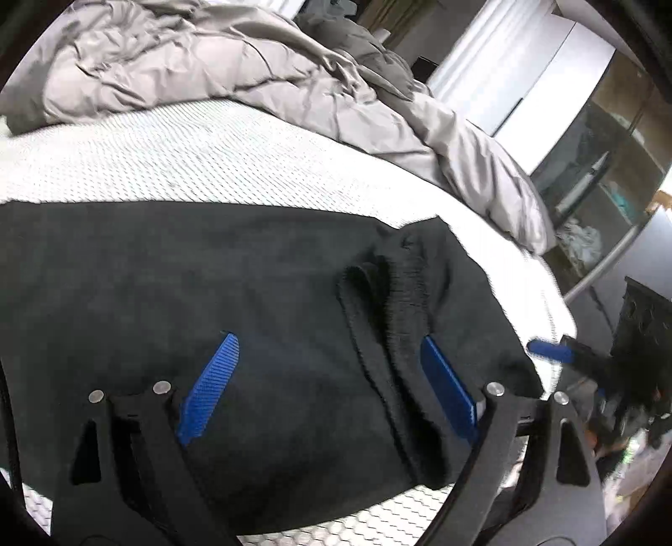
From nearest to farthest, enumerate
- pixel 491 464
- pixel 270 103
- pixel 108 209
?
pixel 491 464
pixel 108 209
pixel 270 103

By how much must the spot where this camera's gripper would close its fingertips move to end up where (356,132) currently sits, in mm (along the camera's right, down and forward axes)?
(55, -300, 319)

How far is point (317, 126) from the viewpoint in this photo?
1.429ft

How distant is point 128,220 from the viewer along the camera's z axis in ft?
0.56

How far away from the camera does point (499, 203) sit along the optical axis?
1.656 ft

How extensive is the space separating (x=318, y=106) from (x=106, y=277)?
45.1 centimetres

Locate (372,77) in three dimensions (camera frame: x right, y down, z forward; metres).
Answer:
(0.101, -0.434, 0.461)

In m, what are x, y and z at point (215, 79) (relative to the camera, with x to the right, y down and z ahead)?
(-0.204, -0.345, 0.343)

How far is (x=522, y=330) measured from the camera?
14.32 inches

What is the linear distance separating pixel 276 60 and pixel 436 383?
579 millimetres

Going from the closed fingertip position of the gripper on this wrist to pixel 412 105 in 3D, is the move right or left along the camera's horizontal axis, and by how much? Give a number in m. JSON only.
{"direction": "right", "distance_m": 0.189}

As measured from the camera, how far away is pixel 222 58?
337 millimetres

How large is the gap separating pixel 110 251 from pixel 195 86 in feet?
1.18

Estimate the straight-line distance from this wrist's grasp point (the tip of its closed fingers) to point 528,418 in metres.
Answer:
0.10

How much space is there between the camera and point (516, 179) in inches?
19.37

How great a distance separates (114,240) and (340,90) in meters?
0.49

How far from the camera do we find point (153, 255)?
0.541 feet

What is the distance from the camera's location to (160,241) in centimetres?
17.4

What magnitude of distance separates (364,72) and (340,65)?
0.183 ft

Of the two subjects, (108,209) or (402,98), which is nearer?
(108,209)

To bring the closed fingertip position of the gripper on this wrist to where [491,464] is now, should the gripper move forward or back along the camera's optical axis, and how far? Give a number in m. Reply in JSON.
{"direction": "back", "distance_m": 0.089}

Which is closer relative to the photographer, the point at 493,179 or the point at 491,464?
the point at 491,464

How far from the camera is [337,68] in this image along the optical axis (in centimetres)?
44.6

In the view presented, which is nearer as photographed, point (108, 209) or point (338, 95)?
point (108, 209)

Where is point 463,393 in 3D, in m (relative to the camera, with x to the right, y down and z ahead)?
(0.046, 0.042, 0.072)

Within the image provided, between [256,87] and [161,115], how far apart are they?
7.77 inches

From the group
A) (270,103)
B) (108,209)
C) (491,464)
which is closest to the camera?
(491,464)
